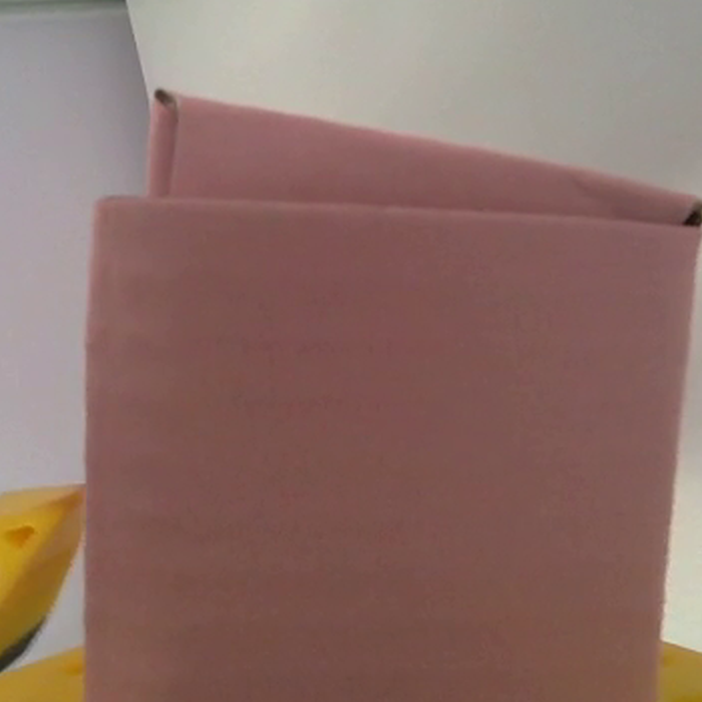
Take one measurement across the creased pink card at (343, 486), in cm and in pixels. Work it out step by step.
Physical size ≈ 4.3 cm
Opposite edges: (87, 461), (668, 519)
Size in the image = √((668 − 87)² + (519 − 461)²) = 584 px
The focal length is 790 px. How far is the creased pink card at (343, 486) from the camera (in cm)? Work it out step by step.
Depth = focal length × physical size / size in the image = 790 × 4.3 / 584 = 5.8 cm
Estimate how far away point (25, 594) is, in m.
0.190
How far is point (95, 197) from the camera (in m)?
0.766
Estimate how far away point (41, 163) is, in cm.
74.7
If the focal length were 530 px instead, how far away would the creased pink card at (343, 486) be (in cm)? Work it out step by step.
Depth = focal length × physical size / size in the image = 530 × 4.3 / 584 = 3.9 cm
